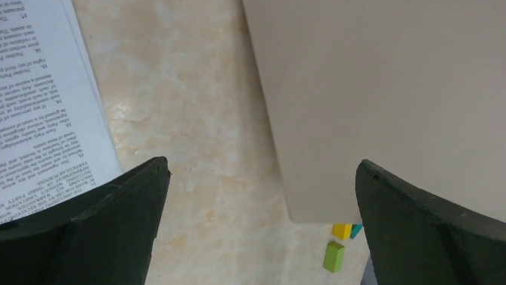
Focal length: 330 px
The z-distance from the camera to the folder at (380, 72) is 315 millimetres.
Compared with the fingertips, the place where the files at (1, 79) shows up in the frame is higher.
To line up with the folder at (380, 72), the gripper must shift right.
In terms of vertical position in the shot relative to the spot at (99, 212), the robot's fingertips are further up.
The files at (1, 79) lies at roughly 241 millimetres from the camera.
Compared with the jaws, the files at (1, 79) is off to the left.
